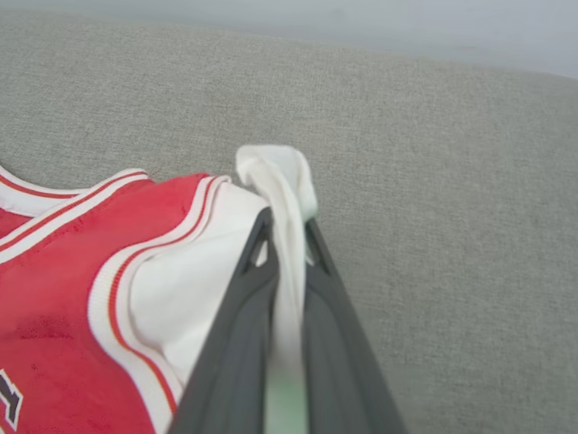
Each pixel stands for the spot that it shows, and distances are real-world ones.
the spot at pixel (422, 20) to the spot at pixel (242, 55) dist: 276 millimeters
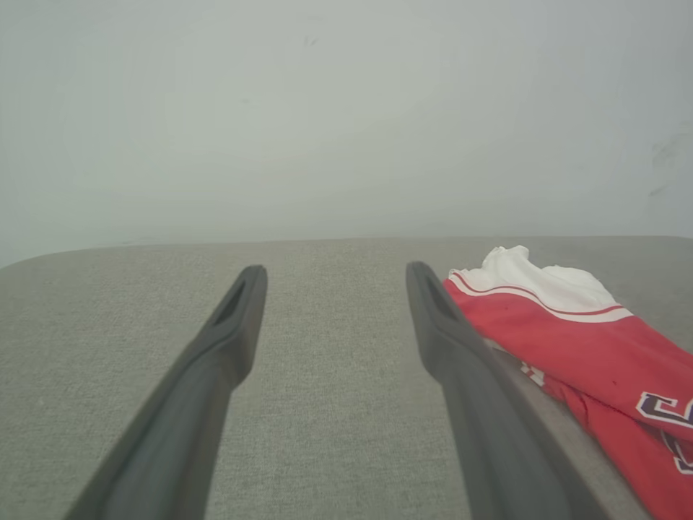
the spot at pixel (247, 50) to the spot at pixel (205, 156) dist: 186 millimeters
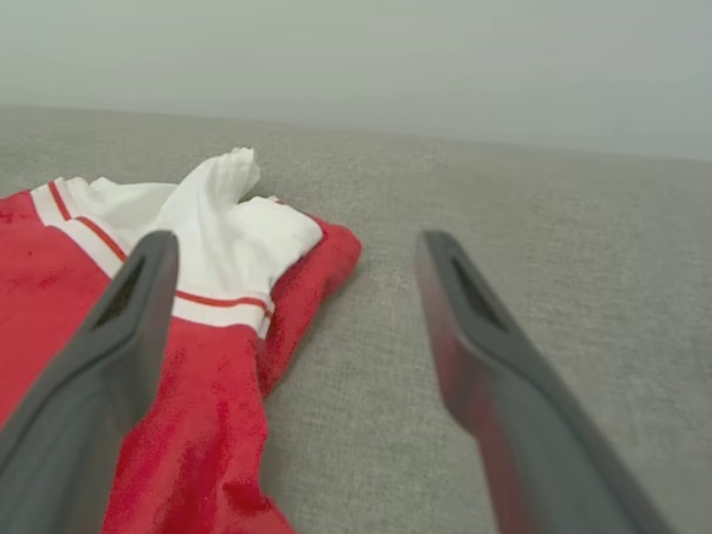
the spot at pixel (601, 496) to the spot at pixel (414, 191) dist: 300 millimeters
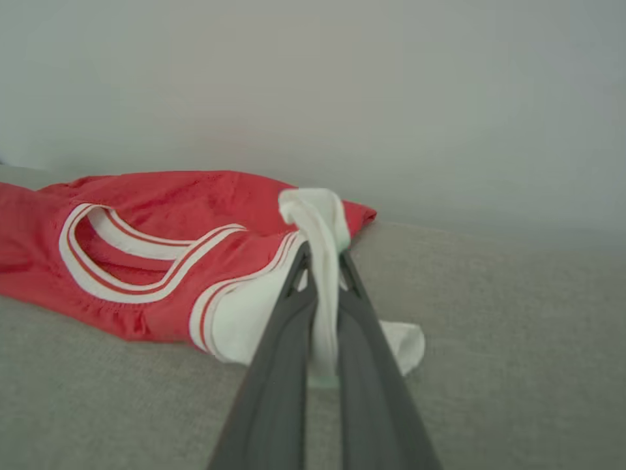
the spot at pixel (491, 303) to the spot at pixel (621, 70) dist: 273 millimeters
